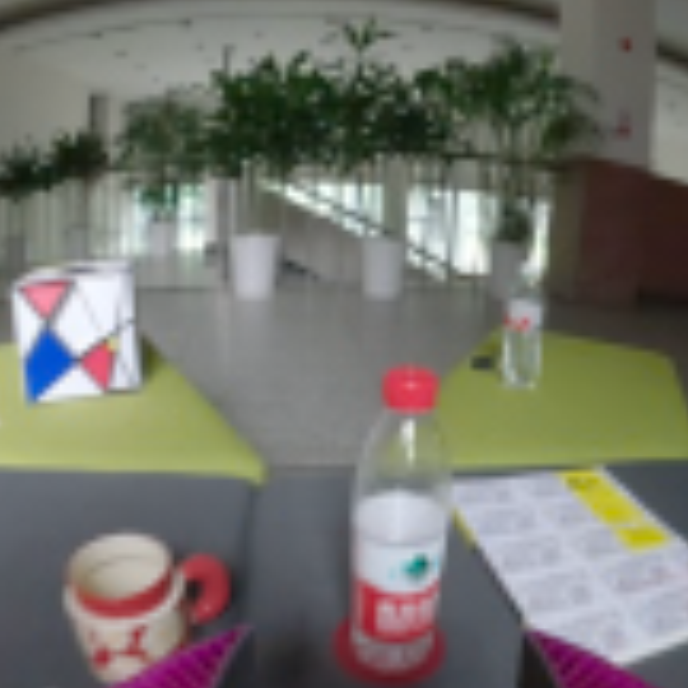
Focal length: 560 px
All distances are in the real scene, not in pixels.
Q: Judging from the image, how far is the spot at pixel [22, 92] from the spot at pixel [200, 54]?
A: 9 ft.
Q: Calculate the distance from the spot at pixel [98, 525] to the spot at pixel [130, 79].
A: 32 ft.
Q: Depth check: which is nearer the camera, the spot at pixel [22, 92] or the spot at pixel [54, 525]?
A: The spot at pixel [54, 525].
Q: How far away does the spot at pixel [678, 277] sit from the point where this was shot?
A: 15 ft.
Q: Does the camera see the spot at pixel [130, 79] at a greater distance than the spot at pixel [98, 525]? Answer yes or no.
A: Yes.
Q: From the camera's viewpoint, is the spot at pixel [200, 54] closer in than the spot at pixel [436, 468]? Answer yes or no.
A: No.
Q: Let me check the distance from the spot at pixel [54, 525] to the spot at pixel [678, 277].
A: 18 ft.
